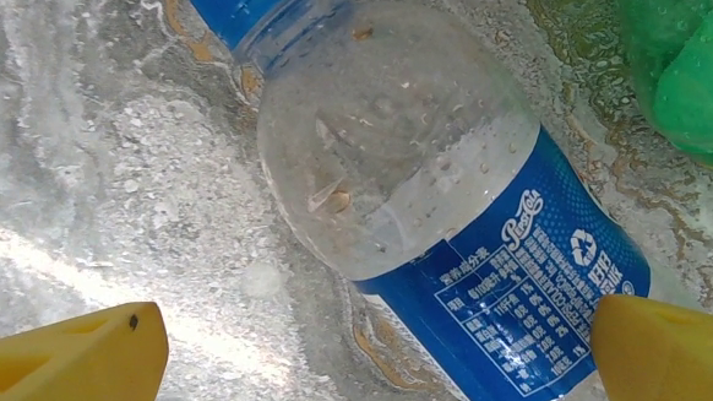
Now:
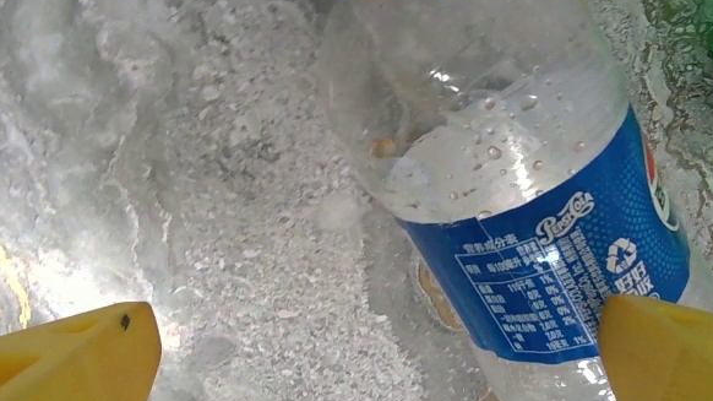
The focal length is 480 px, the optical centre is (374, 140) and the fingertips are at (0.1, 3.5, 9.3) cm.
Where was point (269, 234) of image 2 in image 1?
[202, 303]
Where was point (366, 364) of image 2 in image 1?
out of view
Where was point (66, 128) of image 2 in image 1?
[22, 226]
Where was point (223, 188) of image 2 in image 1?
[155, 265]
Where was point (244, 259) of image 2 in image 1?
[183, 326]
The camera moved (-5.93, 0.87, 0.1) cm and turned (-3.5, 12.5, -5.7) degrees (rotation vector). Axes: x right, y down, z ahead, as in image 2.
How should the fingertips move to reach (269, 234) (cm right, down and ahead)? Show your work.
In image 1: (202, 303)
Lens distortion: small
With the camera's turn undone = (202, 303) rotated by (3.5, -12.5, 5.7) degrees = (60, 263)
Shift in x = 60 − 269 = -209 px
Pixels from centre = 60 − 374 = -314 px
Depth = (focal length × move right − pixels from centre × move ahead) ÷ shift = (480 × (-5.93) − (-314) × 0.1) ÷ (-209) = (-2846.4 − (-31.4)) ÷ (-209) = -2815 ÷ (-209) = 13.5 cm
Right of the camera = (x − centre x) × depth ÷ focal length = (269 − 374) × 13.5 ÷ 480 = -3.0 cm
Down from the camera = (y − centre y) × depth ÷ focal length = (234 − 140) × 13.5 ÷ 480 = 2.6 cm
Offset = (right, down, depth) − fingertips = (-3.0, 2.6, 13.5) − (0.1, 3.5, 9.3) = (-3.1, -0.9, 4.2) cm
Would the fingertips close on that exact spot? no
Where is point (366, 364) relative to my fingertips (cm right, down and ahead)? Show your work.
In image 1: out of view, so can't triangulate
Depth ≈ 15.3 cm
Right of the camera = (x − centre x) × depth ÷ focal length = (366 − 374) × 15.3 ÷ 480 = -0.3 cm
Down from the camera = (y − centre y) × depth ÷ focal length = (364 − 140) × 15.3 ÷ 480 = 7.1 cm
Offset = (right, down, depth) − fingertips = (-0.3, 7.1, 15.3) − (0.1, 3.5, 9.3) = (-0.4, 3.6, 6.0) cm
Would the fingertips close on that exact spot? no
